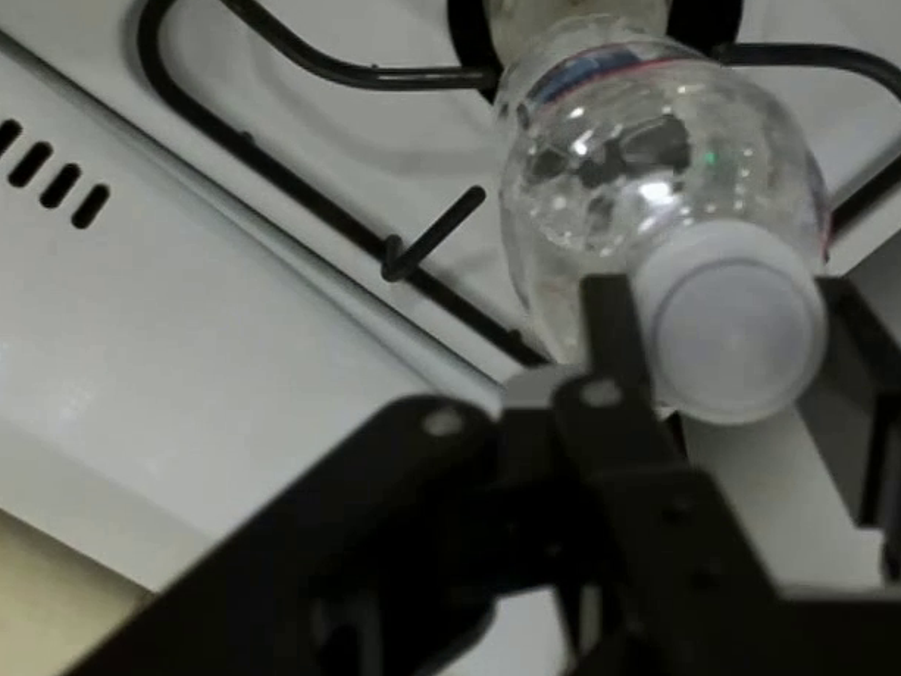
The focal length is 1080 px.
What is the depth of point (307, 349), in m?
0.376
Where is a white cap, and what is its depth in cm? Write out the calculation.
Location: (734, 324)
Edges: (711, 222), (755, 420)
Span in the image = √((755 − 711)² + (420 − 222)²) = 203 px
Actual span ≈ 3.0 cm
Depth = focal length × actual span ÷ span in the image = 1080 × 3.0 ÷ 203 = 16.0 cm
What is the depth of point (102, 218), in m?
0.341
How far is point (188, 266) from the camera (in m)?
0.356
